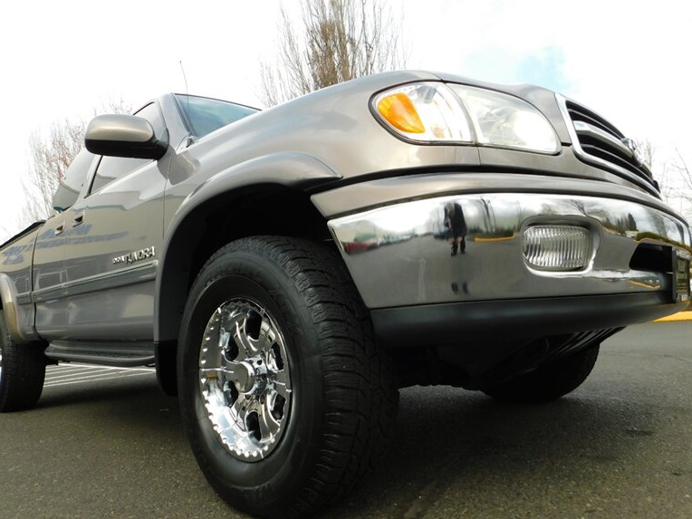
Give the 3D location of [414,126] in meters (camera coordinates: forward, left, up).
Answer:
(1.60, -0.19, 0.37)

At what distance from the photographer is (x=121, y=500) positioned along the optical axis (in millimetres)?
1922

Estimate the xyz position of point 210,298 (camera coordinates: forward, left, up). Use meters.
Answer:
(1.87, 0.44, -0.13)

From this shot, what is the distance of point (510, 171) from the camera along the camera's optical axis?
160cm

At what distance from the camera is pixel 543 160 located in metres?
1.68

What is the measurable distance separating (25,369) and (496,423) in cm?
304

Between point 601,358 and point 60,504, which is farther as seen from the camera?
point 601,358

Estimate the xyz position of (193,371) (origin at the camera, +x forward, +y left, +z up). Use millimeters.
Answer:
(1932, 508, -374)

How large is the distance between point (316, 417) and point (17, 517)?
1.13 m

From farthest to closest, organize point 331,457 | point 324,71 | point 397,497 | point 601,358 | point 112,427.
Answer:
1. point 324,71
2. point 601,358
3. point 112,427
4. point 397,497
5. point 331,457

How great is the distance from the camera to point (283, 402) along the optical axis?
1.78 meters

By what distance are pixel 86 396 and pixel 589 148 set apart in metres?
4.12

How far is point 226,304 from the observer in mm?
1867

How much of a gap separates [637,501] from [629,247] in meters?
0.71

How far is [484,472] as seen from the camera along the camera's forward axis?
77.1 inches

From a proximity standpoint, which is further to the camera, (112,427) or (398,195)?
(112,427)

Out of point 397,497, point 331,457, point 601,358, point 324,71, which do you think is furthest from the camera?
point 324,71

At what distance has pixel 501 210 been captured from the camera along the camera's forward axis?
4.75 feet

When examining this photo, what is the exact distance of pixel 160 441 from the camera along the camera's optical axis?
274cm

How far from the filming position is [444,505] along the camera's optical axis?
1.68m

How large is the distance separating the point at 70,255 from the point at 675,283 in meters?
2.85

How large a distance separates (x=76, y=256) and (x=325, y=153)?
1989 millimetres

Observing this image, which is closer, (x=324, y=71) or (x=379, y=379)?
(x=379, y=379)
